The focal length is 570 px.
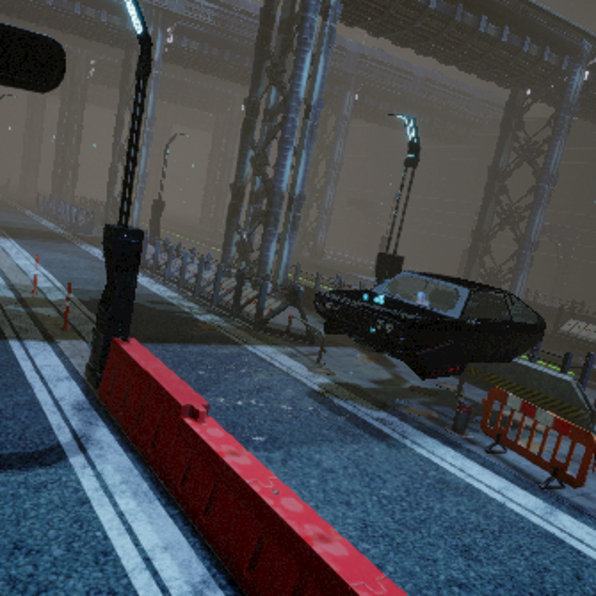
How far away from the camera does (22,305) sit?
12483 mm

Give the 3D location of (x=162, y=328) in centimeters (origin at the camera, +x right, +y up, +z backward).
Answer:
(-319, -72, -1288)

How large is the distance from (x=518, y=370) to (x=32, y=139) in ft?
178

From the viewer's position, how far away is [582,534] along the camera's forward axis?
7232 mm

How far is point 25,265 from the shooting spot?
17165 millimetres

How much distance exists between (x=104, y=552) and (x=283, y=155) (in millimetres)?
15666

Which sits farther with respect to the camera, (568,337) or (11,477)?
(568,337)

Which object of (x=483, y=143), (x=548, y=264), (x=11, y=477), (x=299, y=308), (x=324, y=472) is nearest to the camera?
(x=11, y=477)

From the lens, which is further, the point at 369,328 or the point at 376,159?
the point at 376,159

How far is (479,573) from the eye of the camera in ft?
19.2

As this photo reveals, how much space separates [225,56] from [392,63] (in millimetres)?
12332

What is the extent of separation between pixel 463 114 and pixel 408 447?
4012 centimetres

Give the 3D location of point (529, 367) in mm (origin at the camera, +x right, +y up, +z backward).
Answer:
(4744, -1491, -12615)

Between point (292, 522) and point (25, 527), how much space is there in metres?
2.45

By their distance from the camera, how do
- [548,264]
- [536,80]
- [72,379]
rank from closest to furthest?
[72,379]
[536,80]
[548,264]

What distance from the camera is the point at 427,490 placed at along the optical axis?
748 centimetres

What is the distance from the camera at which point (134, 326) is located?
1253 cm

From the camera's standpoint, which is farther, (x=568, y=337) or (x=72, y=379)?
(x=568, y=337)

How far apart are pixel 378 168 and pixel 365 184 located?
194 centimetres

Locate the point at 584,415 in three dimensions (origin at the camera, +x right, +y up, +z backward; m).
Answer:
(5.39, -2.29, -11.64)

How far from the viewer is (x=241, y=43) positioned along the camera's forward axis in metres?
32.7

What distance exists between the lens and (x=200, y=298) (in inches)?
680

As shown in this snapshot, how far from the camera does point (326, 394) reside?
34.6ft
